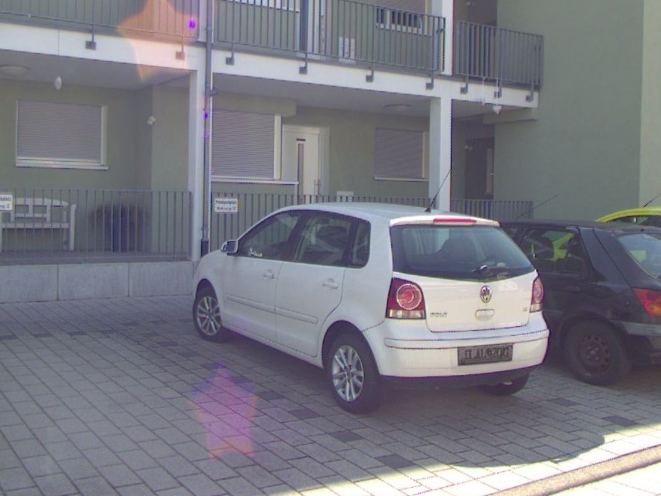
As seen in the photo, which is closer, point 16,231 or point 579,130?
point 16,231

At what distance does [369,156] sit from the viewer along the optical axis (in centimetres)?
1536

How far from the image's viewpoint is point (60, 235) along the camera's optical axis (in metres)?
11.5

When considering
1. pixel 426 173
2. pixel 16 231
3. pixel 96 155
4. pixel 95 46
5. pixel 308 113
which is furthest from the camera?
pixel 308 113

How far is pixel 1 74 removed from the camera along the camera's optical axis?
1080cm

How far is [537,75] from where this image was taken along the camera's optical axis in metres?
14.4

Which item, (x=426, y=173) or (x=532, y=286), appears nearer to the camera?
(x=532, y=286)

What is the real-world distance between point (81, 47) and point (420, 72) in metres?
5.99

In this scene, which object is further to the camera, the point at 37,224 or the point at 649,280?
the point at 37,224

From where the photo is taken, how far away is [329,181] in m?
14.7

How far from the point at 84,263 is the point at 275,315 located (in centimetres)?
427

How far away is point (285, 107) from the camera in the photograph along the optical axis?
1383 centimetres

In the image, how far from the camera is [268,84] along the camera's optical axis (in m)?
12.4

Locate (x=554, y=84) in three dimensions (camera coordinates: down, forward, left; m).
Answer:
(-2.90, 14.17, -4.04)

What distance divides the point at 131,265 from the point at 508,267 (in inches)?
230

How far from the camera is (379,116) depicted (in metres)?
15.3

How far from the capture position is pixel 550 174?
47.0 feet

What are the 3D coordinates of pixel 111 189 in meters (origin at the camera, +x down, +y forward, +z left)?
(-0.94, 11.99, 3.70)

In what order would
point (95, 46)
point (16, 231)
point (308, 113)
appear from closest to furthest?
1. point (95, 46)
2. point (16, 231)
3. point (308, 113)

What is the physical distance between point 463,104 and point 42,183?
8.36 m

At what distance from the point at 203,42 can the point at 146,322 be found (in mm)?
4370

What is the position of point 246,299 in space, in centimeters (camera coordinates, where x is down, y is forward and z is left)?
(45, 669, 78)

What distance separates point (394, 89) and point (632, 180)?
4162 mm
